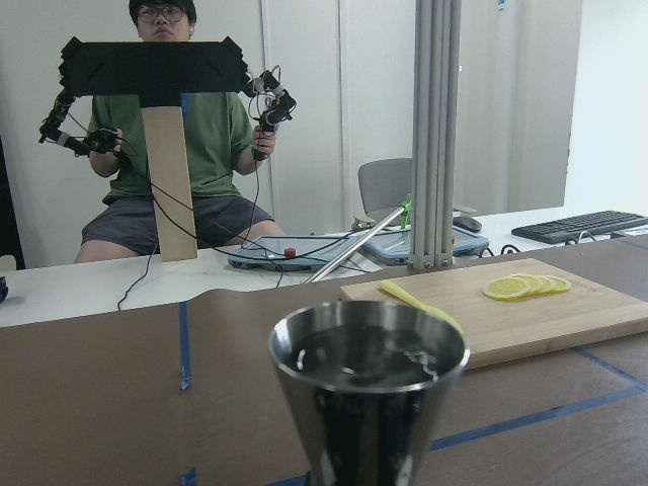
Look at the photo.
### Calculate the distance from pixel column 416, row 146 to pixel column 132, row 422. Measure in meters. Return JSON.
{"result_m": 0.53}

### Calculate the distance from pixel column 351, row 17 to pixel column 30, row 42. Measure in meters. Return JSON.
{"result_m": 1.56}

### Calculate the distance from pixel column 647, row 418 to pixel column 11, row 110. Measure in meters. Return JSON.
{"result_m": 2.55}

### Do you think pixel column 416, row 146 or pixel column 351, row 17 is closer to the camera? Return JSON.
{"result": "pixel column 416, row 146"}

